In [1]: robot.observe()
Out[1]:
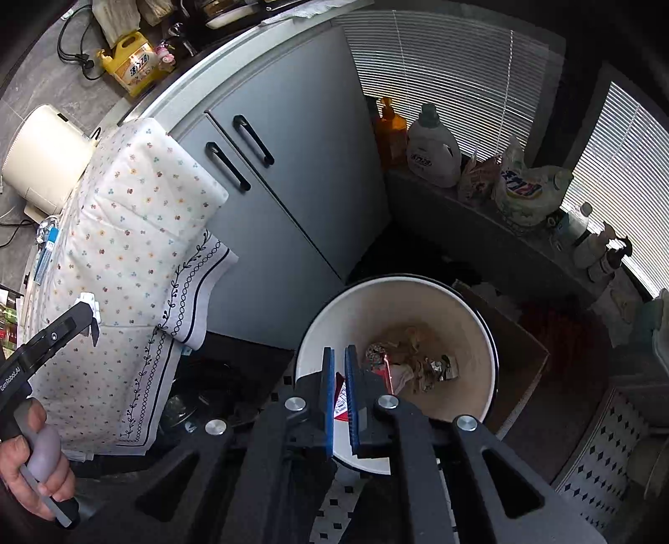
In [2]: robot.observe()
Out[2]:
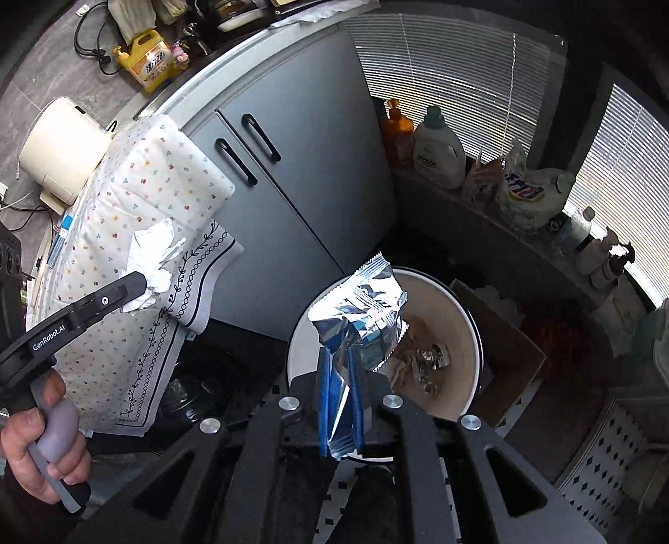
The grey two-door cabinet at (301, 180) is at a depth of 531 mm.
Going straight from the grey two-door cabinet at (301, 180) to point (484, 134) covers 493 mm.
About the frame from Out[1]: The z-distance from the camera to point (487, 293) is 892 mm.
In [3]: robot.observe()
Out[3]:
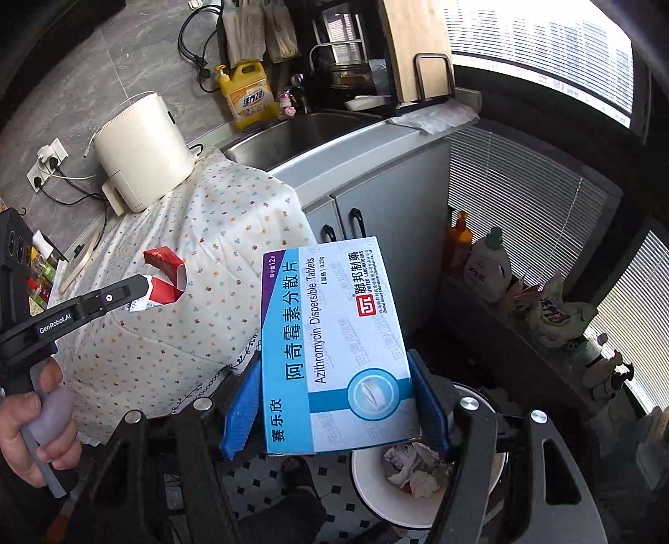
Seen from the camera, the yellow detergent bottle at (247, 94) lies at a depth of 581 mm.
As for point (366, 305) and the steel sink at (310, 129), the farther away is the steel sink at (310, 129).
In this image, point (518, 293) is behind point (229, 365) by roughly 199 mm.
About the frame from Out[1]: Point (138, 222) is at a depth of 264 mm.
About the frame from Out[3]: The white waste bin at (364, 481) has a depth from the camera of 318 mm.
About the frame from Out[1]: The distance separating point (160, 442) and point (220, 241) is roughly 659 mm.
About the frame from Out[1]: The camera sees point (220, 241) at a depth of 419 mm.
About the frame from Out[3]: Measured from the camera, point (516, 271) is 674 mm away.
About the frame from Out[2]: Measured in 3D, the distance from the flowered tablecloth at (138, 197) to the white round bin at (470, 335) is 467 mm.
